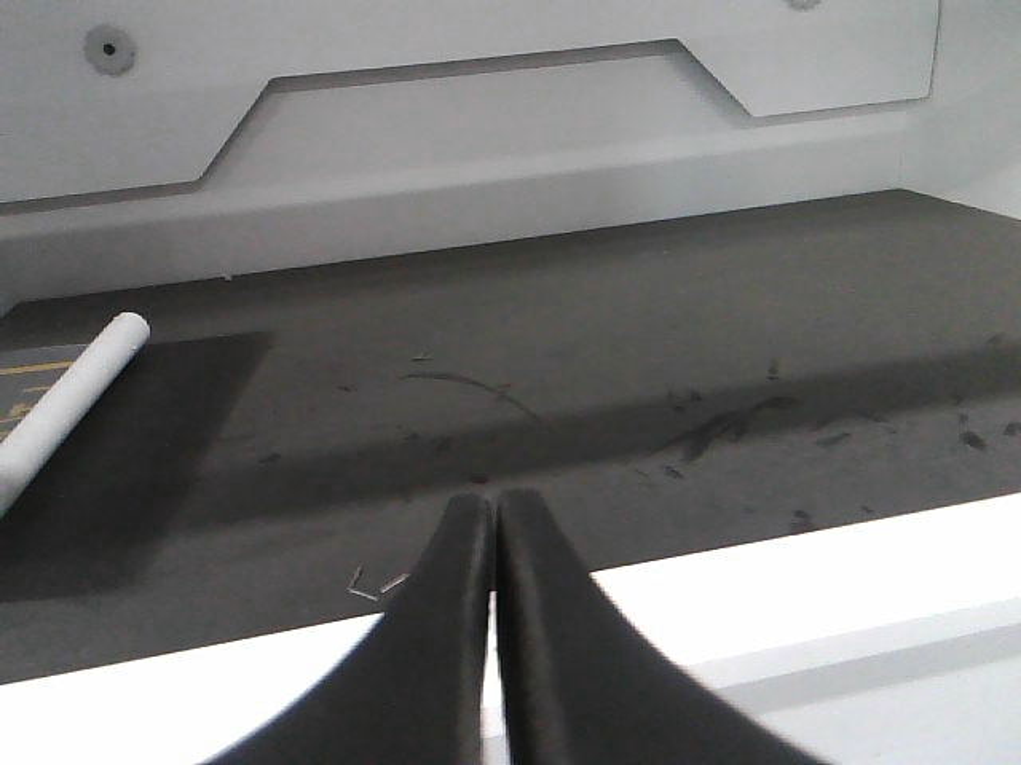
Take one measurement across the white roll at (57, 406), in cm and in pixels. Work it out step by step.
Actual size ≈ 3.1 cm
Opposite edges: (44, 395), (77, 422)
Apparent size = √((77 − 44)² + (422 − 395)²) = 43 px
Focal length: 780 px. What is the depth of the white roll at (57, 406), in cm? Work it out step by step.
Distance from the camera = focal length × actual size / apparent size = 780 × 3.1 / 43 = 56.2 cm
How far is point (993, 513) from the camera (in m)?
0.409
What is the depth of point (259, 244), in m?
1.008
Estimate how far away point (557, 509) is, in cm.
46.8
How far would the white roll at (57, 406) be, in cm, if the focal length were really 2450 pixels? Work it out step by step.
Distance from the camera = focal length × actual size / apparent size = 2450 × 3.1 / 43 = 176.6 cm
